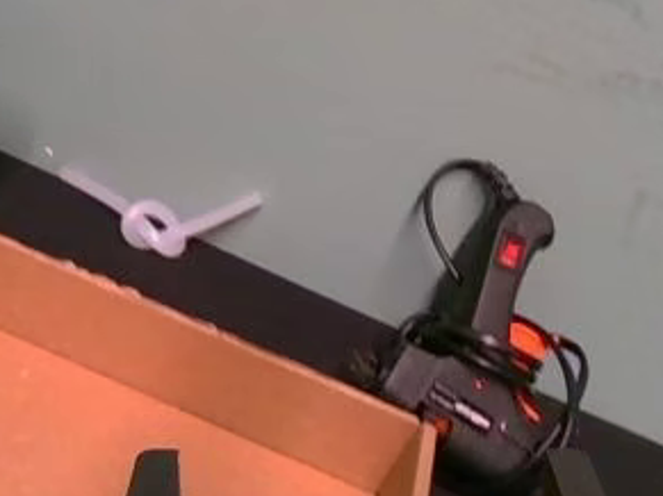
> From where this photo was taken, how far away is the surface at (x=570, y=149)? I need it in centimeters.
36.5 cm
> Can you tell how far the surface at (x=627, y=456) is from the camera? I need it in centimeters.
40.9 cm
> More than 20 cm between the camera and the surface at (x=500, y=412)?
yes
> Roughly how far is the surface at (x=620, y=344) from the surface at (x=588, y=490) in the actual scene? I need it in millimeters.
247 mm
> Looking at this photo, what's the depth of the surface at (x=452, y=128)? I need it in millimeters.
373 mm
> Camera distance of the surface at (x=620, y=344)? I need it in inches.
15.9 in
